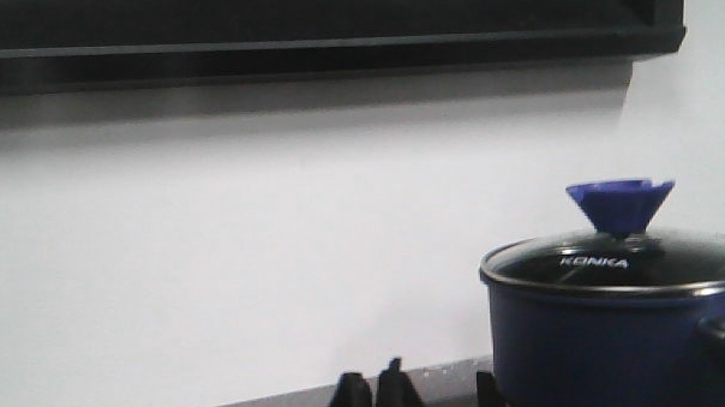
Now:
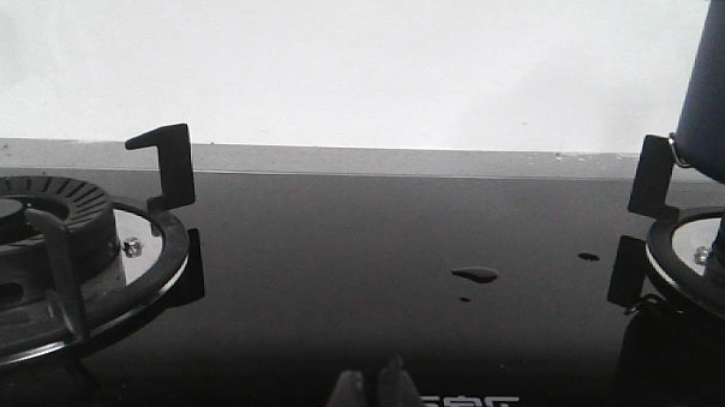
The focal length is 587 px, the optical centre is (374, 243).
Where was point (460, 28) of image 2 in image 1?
[317, 283]
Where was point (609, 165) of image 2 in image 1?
[468, 373]
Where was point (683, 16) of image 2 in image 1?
[493, 243]
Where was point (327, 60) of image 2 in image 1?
[202, 331]
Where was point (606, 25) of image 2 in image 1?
[436, 260]
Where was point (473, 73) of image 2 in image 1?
[336, 316]
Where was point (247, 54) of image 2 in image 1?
[125, 341]
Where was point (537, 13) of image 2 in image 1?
[378, 261]
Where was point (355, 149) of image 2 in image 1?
[241, 403]
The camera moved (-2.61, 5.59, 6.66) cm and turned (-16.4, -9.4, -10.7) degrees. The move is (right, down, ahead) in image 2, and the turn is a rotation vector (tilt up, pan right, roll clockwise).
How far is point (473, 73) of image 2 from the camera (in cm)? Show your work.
Same point in image 1: (336, 316)
Lens distortion: small
Without the rotation = (336, 316) rotated by (16.4, 9.4, 10.7) degrees = (436, 148)
Parallax in y = 148 - 73 = 75 px
Pixels from centre = 148 - 243 = -95 px
Depth = (focal length × move down - pixels from centre × move ahead) / parallax = (587 × 5.59 - (-95) × 6.66) / 75 = (3281.33 - (-632.7)) / 75 = 3914.03 / 75 = 52.2 cm
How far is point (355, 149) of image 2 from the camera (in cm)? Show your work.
Same point in image 1: (241, 403)
Lens distortion: small
Without the rotation = (241, 403) rotated by (16.4, 9.4, 10.7) degrees = (332, 213)
Parallax in y = 213 - 149 = 64 px
Pixels from centre = 213 - 243 = -30 px
Depth = (focal length × move down - pixels from centre × move ahead) / parallax = (587 × 5.59 - (-30) × 6.66) / 64 = (3281.33 - (-199.8)) / 64 = 3481.13 / 64 = 54.4 cm
